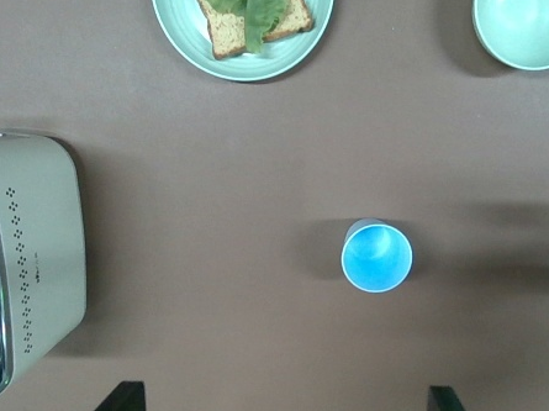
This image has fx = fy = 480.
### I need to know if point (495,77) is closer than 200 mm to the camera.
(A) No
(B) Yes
A

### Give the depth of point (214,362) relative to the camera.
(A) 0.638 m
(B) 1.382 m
A

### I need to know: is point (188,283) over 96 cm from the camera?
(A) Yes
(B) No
B

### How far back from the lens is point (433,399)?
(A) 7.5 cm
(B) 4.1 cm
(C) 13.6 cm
C

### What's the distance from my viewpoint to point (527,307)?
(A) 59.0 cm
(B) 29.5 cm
A

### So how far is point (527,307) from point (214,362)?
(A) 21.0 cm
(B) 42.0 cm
B

